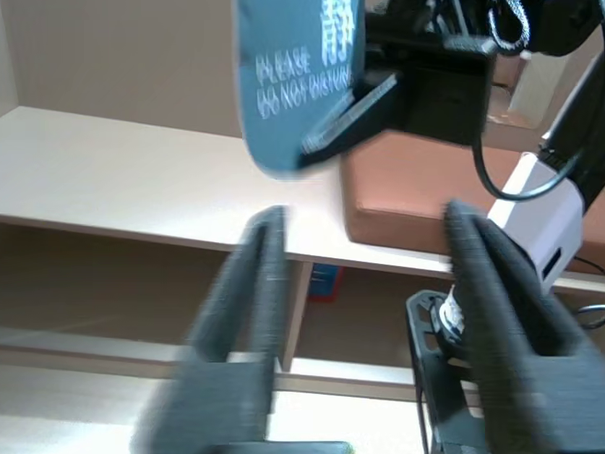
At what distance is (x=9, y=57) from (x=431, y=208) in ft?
3.339

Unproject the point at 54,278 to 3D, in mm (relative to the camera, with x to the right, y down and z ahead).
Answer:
(-633, 132, 1221)

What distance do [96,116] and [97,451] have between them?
0.785m

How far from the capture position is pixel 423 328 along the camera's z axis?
23.23 inches

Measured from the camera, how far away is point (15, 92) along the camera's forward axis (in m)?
1.158

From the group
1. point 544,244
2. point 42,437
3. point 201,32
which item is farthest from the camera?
point 201,32

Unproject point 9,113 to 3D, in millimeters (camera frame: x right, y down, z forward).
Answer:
(-697, -270, 1147)

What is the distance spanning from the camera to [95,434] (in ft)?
3.233

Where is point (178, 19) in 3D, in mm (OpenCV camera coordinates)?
(-288, -478, 1109)

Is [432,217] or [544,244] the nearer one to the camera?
[544,244]

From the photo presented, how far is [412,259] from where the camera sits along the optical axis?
98.9 centimetres

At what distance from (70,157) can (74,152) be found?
0.075ft

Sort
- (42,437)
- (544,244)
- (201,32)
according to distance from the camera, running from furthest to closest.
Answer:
(201,32)
(42,437)
(544,244)

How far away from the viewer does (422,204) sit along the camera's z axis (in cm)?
101.2

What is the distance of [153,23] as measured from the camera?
1.110m

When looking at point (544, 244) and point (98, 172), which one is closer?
point (544, 244)

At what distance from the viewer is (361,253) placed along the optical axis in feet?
3.188

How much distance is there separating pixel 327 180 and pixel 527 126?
634 mm

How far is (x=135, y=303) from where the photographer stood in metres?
1.216

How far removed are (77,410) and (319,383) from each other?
0.537 meters

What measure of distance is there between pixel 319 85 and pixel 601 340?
124.5 centimetres

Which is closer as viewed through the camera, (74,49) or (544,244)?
(544,244)

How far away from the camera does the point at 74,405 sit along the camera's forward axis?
1.029 meters
